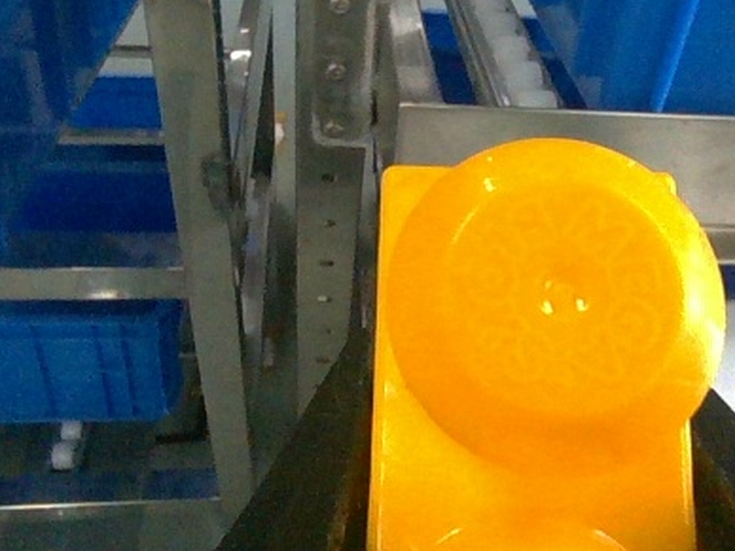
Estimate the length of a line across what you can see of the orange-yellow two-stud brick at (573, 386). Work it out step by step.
Physical size ≈ 3.1 cm
Edge pixels: (373, 379), (706, 392)
Apparent size = sqrt((706 - 373)^2 + (392 - 379)^2) = 333 px
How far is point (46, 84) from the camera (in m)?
0.633
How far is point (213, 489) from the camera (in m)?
0.867
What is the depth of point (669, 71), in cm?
36.0
